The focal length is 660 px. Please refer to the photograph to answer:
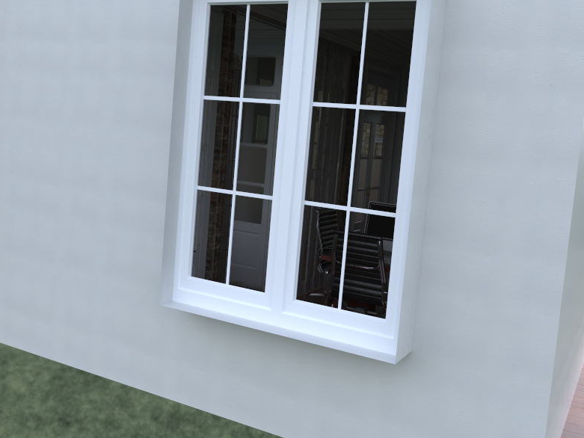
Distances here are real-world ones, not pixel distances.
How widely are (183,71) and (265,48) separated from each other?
3348mm

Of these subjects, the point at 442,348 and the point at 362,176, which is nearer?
the point at 442,348

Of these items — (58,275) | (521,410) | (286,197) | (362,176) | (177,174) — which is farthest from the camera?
(362,176)

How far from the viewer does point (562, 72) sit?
3.10 metres

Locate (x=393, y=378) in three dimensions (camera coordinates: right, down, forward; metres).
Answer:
(0.55, 0.86, 3.63)

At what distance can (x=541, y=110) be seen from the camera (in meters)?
3.16

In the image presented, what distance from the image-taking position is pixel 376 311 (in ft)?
22.8

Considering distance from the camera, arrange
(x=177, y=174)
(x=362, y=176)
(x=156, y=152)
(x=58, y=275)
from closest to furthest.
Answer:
(x=177, y=174) → (x=156, y=152) → (x=58, y=275) → (x=362, y=176)

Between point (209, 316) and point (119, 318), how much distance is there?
0.97 m

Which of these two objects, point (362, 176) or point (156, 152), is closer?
point (156, 152)

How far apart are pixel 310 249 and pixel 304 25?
4079 mm

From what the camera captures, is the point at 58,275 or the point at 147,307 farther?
the point at 58,275

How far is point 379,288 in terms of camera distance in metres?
5.44

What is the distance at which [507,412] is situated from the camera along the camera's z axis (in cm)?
336

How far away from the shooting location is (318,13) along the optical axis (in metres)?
3.54

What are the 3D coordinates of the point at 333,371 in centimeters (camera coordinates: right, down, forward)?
(24, 86, 380)

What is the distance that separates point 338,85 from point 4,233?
399 cm

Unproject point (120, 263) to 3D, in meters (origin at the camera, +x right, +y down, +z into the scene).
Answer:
(-1.17, 0.30, 4.50)

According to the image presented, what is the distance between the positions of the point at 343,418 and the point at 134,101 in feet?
7.82

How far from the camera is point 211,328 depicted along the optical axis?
4181mm

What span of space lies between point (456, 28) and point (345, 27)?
2.87 m

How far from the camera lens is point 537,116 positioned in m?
3.17

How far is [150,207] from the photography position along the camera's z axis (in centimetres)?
434
